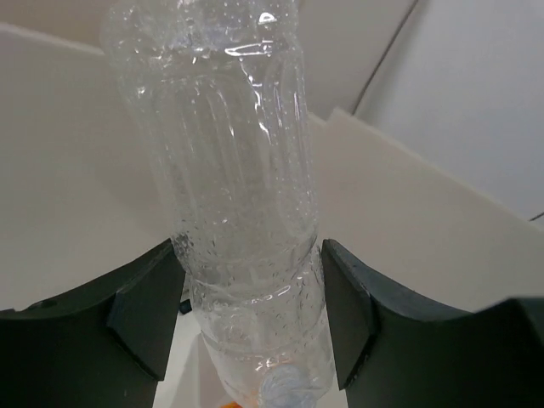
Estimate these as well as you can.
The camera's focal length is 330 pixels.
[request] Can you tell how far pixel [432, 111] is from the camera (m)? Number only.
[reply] 0.513
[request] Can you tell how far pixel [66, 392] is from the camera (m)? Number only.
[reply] 0.066
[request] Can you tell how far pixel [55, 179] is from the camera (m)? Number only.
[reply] 0.384
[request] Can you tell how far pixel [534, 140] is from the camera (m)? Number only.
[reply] 0.456
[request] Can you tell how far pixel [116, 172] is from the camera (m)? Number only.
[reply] 0.450
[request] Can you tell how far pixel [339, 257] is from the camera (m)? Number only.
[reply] 0.115
